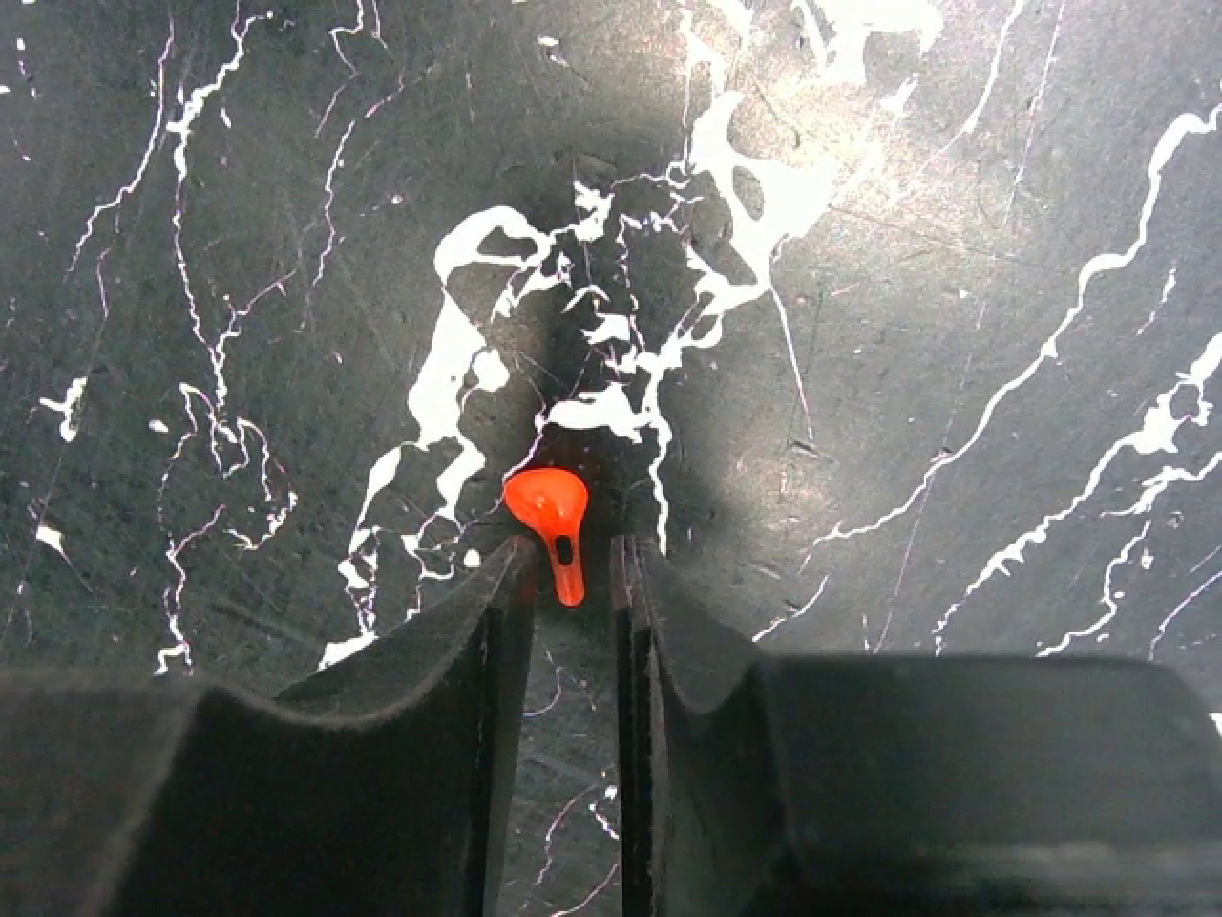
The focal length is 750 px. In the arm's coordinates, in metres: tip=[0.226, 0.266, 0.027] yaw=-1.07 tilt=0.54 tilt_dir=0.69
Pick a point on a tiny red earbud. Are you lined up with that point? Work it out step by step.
Tiny red earbud: pixel (550, 507)
Spot straight below the gripper: (574, 541)
Error right in the image ≈ -0.004 m
Error up in the image ≈ 0.008 m
Image right, in the arm's axes = (cos(yaw), sin(yaw)) = (cos(-1.07), sin(-1.07)) = (0.480, -0.877)
Image up, in the arm's axes = (-sin(yaw), cos(yaw)) = (0.877, 0.480)
Move = error right · image right + error up · image up = -0.004 · (0.480, -0.877) + 0.008 · (0.877, 0.480) = (0.005, 0.007) m
New position = tip + move = (0.226, 0.266) + (0.005, 0.007) = (0.231, 0.273) m
Length of the move = √(0.005² + 0.007²) = 0.009 m
Lined up (within 0.02 m)? 0.009 < 0.02, so yes
